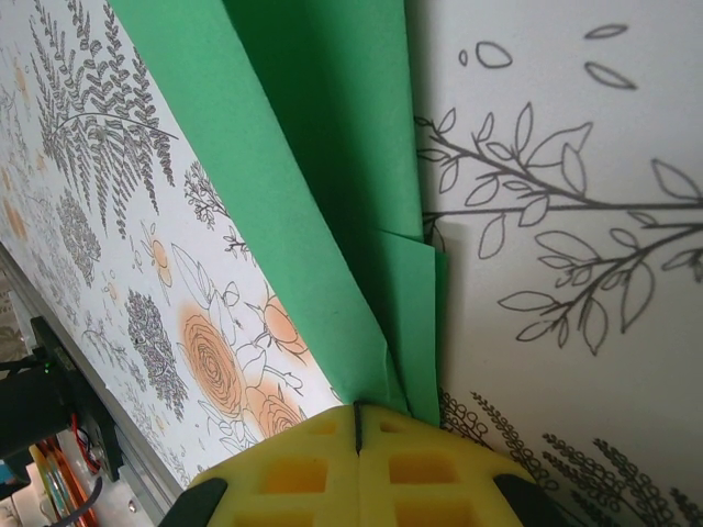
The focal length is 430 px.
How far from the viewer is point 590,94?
48 millimetres

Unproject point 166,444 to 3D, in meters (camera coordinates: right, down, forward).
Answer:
(-0.100, 0.096, 0.226)

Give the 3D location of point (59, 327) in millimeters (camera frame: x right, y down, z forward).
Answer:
(-258, 56, 371)

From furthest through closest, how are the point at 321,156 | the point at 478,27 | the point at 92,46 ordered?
the point at 92,46
the point at 321,156
the point at 478,27

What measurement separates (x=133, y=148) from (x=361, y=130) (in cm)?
10.8

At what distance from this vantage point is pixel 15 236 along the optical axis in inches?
15.79

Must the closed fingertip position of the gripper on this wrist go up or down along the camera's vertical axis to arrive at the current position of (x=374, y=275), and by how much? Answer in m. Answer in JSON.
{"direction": "up", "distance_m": 0.034}

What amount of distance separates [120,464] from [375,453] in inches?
13.97

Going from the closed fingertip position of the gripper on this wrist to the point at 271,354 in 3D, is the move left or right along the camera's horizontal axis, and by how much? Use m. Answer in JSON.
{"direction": "left", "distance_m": 0.024}

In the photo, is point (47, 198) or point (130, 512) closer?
point (47, 198)

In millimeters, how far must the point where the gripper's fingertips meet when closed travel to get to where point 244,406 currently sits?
60

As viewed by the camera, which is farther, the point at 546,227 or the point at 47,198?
the point at 47,198

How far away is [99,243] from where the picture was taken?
0.676ft

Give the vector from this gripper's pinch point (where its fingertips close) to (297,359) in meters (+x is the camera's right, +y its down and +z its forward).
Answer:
(-0.016, -0.011, 0.014)

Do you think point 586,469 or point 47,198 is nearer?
point 586,469

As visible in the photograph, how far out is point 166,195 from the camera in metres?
0.135

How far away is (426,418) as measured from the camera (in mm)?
79

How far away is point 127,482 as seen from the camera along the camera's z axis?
1.078 ft

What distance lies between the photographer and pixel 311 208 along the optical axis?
7.5 cm

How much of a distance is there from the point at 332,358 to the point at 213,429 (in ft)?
0.337

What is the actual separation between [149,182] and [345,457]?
0.374 ft

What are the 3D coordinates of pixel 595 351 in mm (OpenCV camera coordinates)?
(31, 12, 55)

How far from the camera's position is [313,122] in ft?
0.238

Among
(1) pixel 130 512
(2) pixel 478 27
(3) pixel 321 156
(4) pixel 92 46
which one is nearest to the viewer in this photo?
(2) pixel 478 27

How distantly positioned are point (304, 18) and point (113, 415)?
0.338m

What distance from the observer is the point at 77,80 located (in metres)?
0.163
